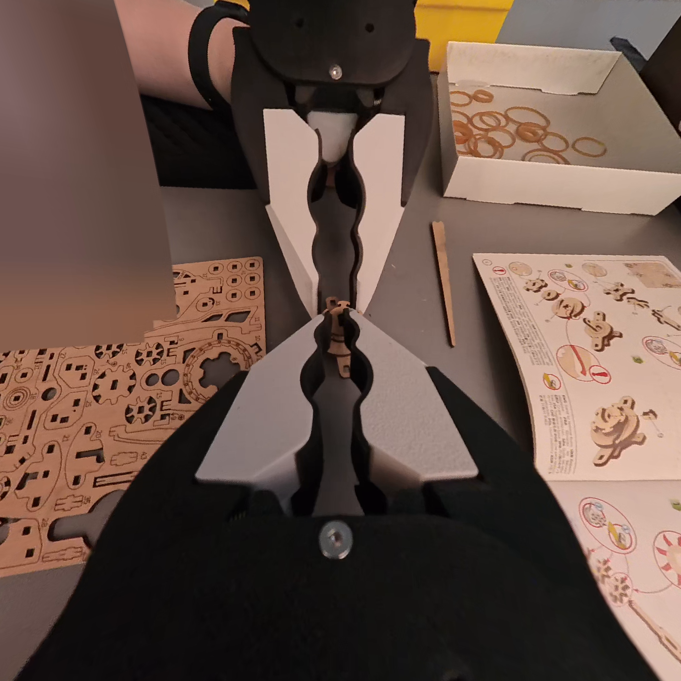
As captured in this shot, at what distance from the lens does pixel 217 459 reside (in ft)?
0.22

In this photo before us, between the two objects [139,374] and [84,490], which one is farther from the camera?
[139,374]

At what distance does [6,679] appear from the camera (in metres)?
0.11

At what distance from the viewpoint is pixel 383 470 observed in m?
0.07

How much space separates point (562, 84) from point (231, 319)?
0.41m

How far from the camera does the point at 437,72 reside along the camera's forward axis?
32.4 cm

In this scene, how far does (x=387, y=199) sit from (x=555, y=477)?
0.16 meters

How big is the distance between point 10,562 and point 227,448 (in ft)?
0.49

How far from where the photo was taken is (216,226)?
21.9 cm

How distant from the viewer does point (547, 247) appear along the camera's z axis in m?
0.21

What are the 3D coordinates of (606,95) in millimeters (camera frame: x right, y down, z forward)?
(269, -247, 289)

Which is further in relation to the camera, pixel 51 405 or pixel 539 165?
pixel 539 165

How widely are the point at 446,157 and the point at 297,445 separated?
0.26 metres

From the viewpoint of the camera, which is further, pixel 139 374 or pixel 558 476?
pixel 139 374

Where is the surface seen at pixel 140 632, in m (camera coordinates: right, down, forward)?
(-0.028, 0.041, 0.040)

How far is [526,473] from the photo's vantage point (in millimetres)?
64

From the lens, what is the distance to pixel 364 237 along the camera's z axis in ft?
0.48
